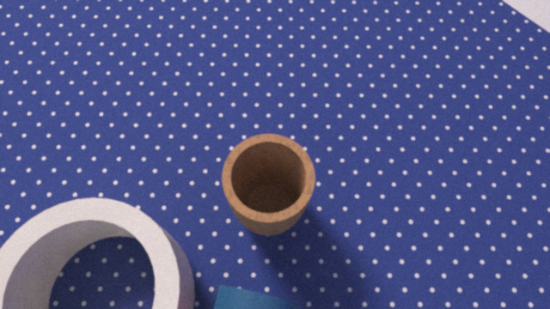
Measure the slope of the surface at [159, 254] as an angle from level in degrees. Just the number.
0

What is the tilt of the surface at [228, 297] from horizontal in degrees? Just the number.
43

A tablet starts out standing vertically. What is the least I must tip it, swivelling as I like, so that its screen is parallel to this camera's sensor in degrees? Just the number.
69

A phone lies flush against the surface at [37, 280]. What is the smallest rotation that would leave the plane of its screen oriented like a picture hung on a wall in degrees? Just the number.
0

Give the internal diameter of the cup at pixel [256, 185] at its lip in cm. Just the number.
3.9

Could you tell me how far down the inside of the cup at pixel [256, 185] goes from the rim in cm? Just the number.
6.2

